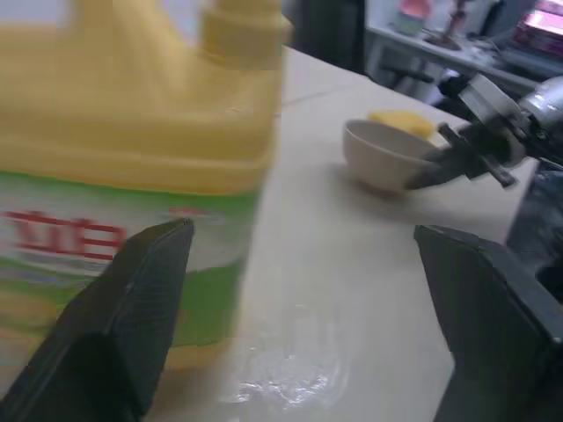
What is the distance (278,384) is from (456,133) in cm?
30.3

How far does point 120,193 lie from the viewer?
0.112 metres

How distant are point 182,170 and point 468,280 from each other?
0.083 m

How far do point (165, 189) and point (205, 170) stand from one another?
1.5 centimetres

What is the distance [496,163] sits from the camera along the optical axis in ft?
1.145

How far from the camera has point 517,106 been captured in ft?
1.084

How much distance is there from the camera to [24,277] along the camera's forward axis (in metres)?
0.137

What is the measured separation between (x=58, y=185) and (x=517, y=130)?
381mm

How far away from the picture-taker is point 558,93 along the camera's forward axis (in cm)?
33.2

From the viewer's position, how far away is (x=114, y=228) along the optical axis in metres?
0.121

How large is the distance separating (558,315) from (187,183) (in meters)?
0.097

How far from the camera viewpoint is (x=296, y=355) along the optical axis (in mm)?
230

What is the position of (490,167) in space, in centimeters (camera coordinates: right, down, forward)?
(21.2, -4.6, 34.8)

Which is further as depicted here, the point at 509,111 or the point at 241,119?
the point at 509,111

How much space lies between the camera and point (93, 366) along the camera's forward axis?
5.8cm

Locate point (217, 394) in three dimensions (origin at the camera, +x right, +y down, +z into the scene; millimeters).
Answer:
(-37, 106, 200)

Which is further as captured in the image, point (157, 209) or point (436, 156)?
point (436, 156)

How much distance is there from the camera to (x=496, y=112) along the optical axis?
0.332 meters

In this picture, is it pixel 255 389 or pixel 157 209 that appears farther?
pixel 255 389

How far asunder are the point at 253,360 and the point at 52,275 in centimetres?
13.2

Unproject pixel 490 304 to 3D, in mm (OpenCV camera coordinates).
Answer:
(41, 18, 67)

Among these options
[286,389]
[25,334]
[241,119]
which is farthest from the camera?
[286,389]

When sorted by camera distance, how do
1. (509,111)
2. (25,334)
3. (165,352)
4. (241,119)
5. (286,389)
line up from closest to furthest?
(165,352), (241,119), (25,334), (286,389), (509,111)
